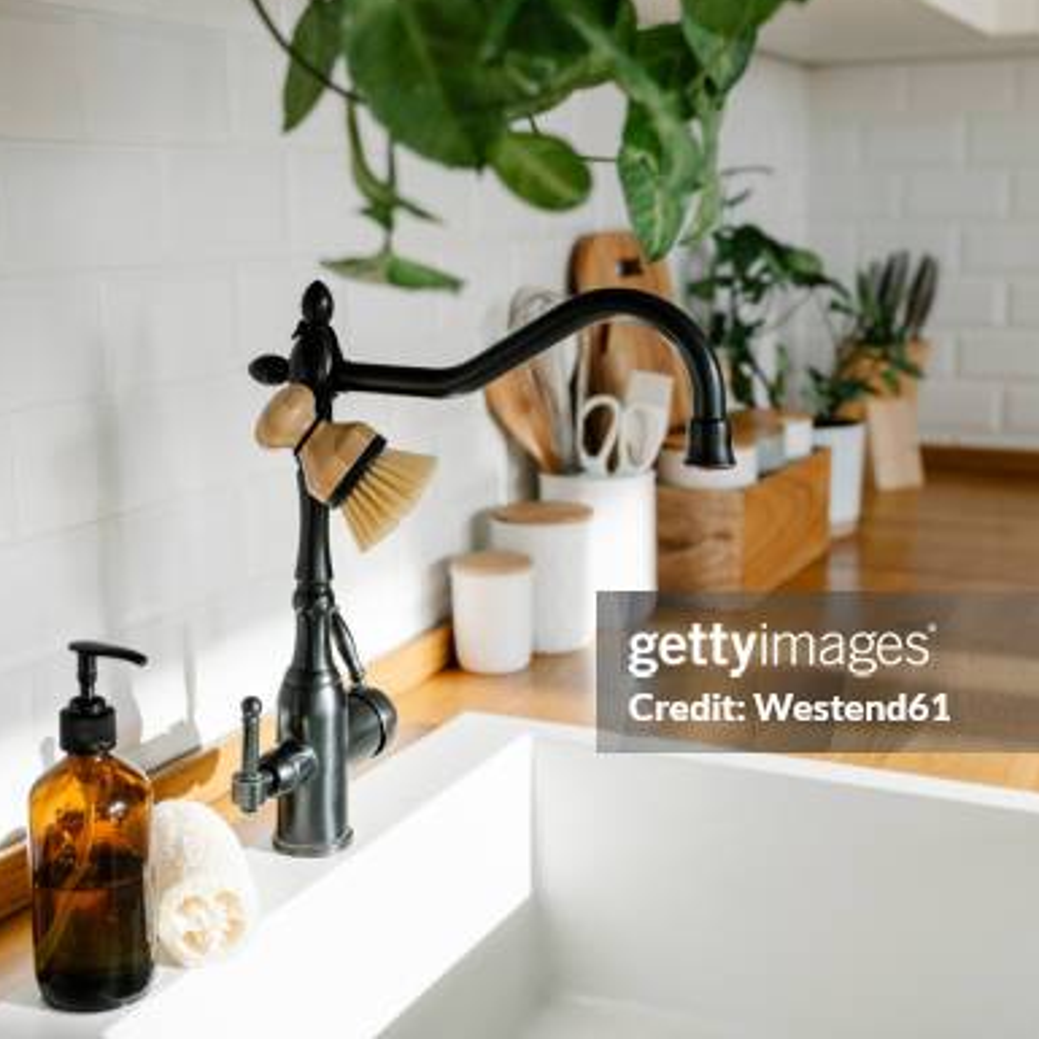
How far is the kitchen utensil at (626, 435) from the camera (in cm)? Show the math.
Endpoints: (576, 435), (664, 435)
Actual size ~ 8.5 cm
Size in pixels = 664 - 576 = 88 px
Focal length ~ 1680 px
Depth = focal length * actual size / size in pixels = 1680 * 8.5 / 88 = 162.3 cm
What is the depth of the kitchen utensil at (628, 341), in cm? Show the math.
Endpoints: (579, 236), (682, 429)
Actual size ~ 22.5 cm
Size in pixels = sqrt((682 - 579)**2 + (429 - 236)**2) = 219 px
Depth = focal length * actual size / size in pixels = 1680 * 22.5 / 219 = 172.6 cm
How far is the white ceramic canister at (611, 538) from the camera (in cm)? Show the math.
Endpoints: (600, 475), (600, 591)
Actual size ~ 10.9 cm
Size in pixels = 591 - 475 = 116 px
Depth = focal length * actual size / size in pixels = 1680 * 10.9 / 116 = 157.9 cm
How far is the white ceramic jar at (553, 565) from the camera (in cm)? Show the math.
Endpoints: (540, 500), (540, 654)
Actual size ~ 13.8 cm
Size in pixels = 654 - 500 = 154 px
Depth = focal length * actual size / size in pixels = 1680 * 13.8 / 154 = 150.5 cm
